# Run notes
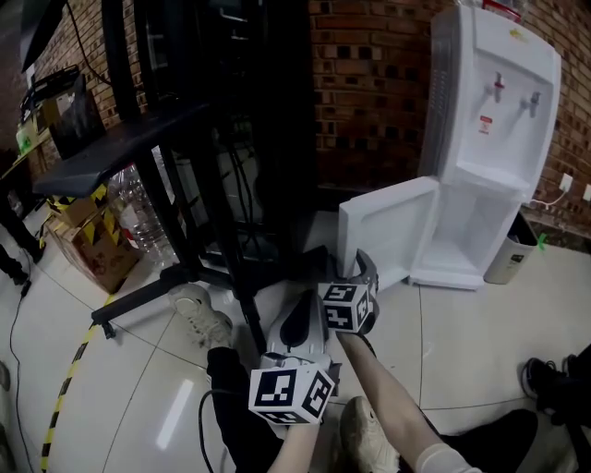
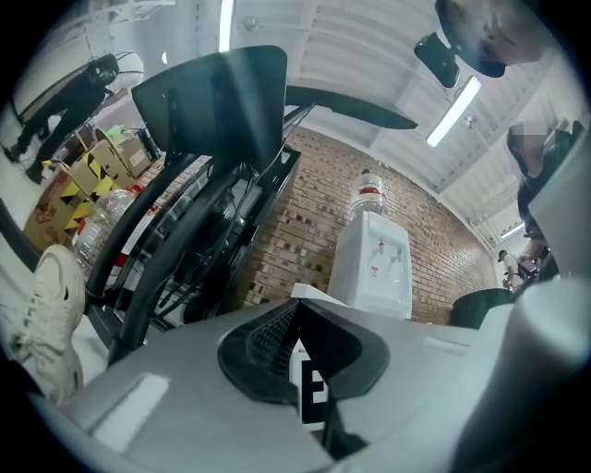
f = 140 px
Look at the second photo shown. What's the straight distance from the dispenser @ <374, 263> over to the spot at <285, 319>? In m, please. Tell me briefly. The dispenser @ <374, 263> and the spot at <285, 319> are 0.551 metres apart.
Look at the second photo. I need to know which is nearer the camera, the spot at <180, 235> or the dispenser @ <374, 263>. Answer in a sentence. Measured from the camera, the closer of the spot at <180, 235> and the dispenser @ <374, 263> is the spot at <180, 235>.
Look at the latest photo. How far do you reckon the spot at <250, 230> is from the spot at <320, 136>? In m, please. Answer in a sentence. The spot at <250, 230> and the spot at <320, 136> are 1.846 metres apart.
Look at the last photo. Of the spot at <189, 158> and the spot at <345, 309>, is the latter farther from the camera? no
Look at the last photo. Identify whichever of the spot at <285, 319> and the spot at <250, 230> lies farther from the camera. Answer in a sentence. Of the spot at <285, 319> and the spot at <250, 230>, the more remote from the camera is the spot at <250, 230>.
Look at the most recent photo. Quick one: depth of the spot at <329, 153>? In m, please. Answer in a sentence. In camera coordinates, the spot at <329, 153> has a depth of 1.494 metres.
